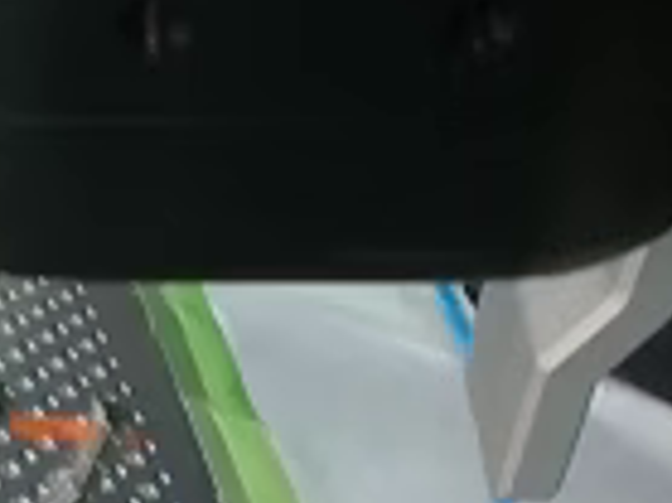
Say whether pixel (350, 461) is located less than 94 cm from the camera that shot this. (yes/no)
Yes

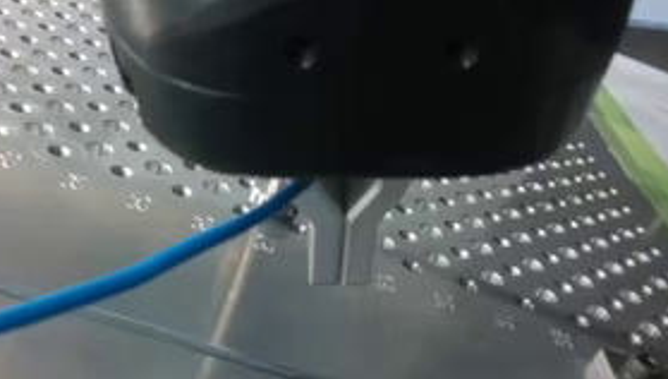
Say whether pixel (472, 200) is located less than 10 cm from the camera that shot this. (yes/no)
No

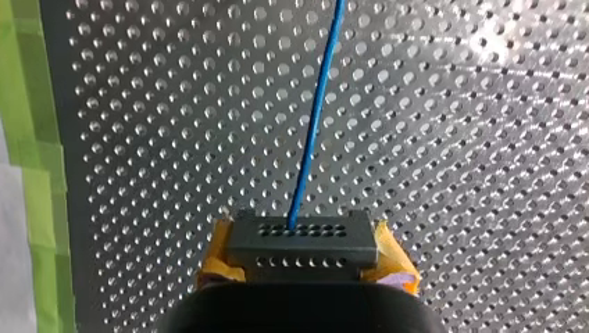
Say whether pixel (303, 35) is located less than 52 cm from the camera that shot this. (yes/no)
Yes

